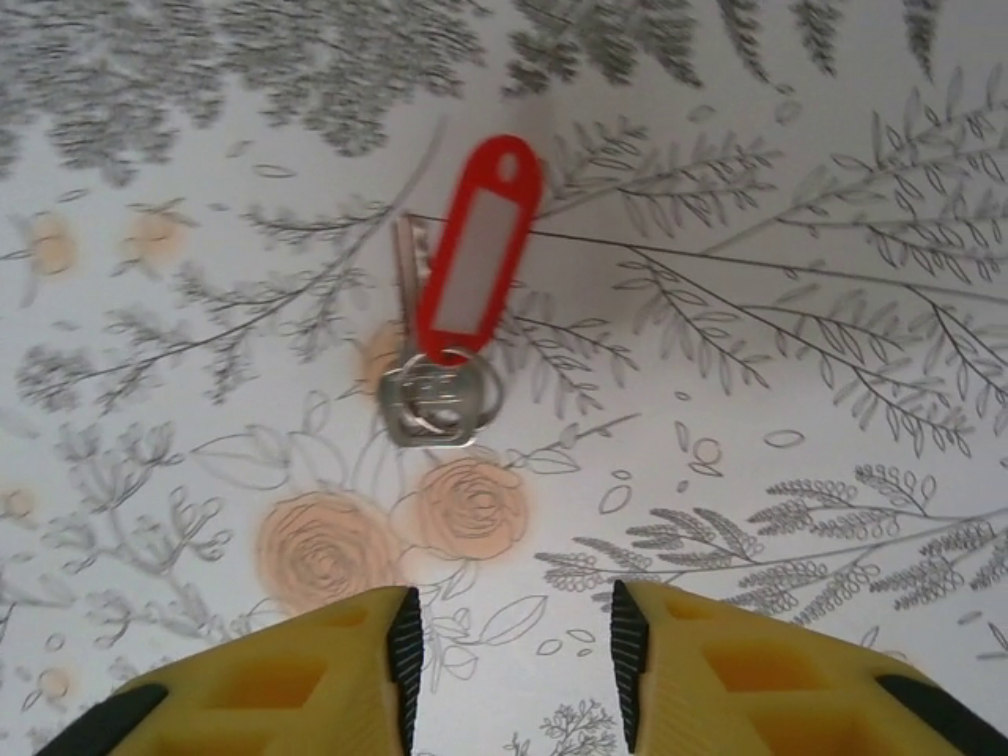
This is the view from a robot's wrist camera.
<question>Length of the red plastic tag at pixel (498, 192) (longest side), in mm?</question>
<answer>49 mm.</answer>
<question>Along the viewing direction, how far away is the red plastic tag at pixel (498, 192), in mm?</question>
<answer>124 mm.</answer>
